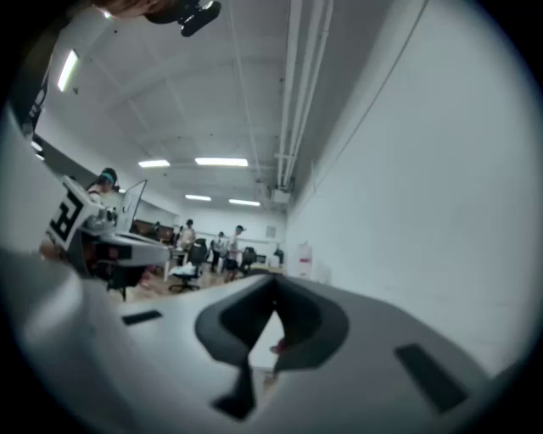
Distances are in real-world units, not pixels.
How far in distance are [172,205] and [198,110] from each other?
4899mm

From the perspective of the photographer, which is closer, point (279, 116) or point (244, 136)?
point (279, 116)

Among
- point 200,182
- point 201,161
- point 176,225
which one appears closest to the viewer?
point 201,161

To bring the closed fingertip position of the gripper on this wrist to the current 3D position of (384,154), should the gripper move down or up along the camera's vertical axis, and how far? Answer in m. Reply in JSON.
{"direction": "up", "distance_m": 0.385}

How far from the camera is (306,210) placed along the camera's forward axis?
236.6 centimetres

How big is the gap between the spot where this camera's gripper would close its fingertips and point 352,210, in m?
0.96

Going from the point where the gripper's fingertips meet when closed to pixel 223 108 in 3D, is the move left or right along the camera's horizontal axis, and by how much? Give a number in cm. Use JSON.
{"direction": "left", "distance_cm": 106.1}

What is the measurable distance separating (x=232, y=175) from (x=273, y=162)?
1.59 meters

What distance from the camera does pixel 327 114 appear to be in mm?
1507

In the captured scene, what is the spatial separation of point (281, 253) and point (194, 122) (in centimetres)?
493.8

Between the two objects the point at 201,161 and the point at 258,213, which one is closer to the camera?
the point at 201,161

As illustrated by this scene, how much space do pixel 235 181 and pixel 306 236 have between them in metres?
3.56

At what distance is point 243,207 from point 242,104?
15.729 ft

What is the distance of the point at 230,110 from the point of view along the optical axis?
207.1 centimetres

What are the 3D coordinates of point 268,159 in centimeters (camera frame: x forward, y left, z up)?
(339.3, 21.6, 151.9)

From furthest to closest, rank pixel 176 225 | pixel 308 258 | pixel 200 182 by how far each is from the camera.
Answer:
1. pixel 176 225
2. pixel 200 182
3. pixel 308 258

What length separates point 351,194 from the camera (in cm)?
89.9

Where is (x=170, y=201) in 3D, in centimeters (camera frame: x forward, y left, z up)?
(500.4, 501.6, 59.2)

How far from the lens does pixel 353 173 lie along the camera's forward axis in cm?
88.2

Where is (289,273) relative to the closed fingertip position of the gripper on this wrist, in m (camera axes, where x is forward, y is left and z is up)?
(1.679, -0.209, -0.842)

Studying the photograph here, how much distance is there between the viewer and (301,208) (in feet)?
9.51

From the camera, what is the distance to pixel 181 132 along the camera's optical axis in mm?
2498

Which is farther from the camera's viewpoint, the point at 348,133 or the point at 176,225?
the point at 176,225

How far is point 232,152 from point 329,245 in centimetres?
337.0

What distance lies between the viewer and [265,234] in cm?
608.5

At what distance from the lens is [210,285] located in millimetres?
2980

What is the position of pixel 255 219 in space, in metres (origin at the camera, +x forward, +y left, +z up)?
(6.198, 1.009, -0.309)
